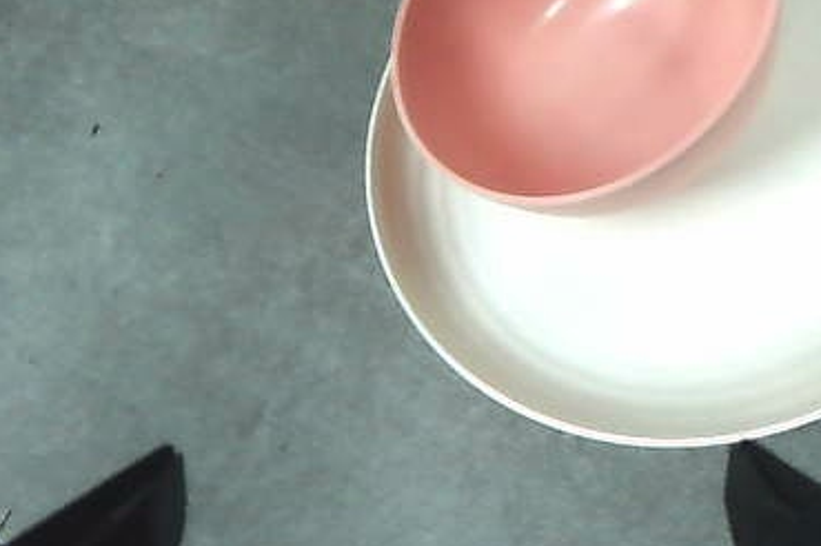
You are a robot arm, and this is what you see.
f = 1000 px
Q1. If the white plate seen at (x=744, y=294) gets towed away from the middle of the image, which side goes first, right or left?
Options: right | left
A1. right

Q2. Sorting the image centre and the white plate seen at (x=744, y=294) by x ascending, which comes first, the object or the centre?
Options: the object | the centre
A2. the centre

